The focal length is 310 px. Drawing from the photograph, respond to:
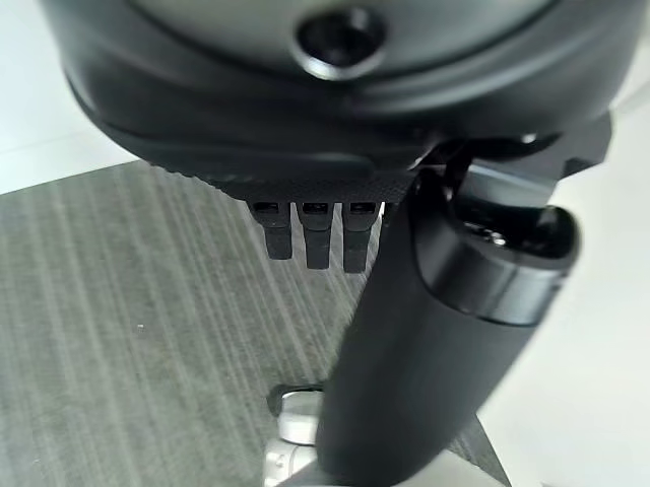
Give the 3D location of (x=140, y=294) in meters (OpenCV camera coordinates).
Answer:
(-0.346, 0.068, 0.538)

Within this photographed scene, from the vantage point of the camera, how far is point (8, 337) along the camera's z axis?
47.7cm

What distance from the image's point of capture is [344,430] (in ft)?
0.289

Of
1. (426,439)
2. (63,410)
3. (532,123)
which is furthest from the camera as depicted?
(63,410)

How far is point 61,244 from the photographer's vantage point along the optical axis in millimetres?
536

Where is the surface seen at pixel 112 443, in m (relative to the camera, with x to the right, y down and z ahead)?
(-0.346, 0.287, 0.467)

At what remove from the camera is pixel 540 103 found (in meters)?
0.048

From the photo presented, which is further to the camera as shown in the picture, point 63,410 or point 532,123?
point 63,410

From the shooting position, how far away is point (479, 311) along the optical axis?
0.054 metres

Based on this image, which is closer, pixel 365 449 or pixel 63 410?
pixel 365 449

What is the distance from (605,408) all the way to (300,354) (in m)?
0.428

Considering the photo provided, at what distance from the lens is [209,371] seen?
524 millimetres

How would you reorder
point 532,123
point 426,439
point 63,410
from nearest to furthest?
point 532,123 → point 426,439 → point 63,410

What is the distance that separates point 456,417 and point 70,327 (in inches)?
25.19

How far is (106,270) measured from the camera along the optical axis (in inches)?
21.22

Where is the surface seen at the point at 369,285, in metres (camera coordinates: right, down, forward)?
(0.007, 0.007, 0.069)

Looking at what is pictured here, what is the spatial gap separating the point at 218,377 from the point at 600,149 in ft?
1.892

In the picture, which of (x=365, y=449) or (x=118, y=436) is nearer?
(x=365, y=449)

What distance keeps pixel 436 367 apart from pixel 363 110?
0.165 feet

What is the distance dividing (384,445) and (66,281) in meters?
0.648

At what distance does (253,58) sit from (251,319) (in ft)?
1.838

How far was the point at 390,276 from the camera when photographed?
2.48 inches

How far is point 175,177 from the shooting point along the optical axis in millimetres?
610
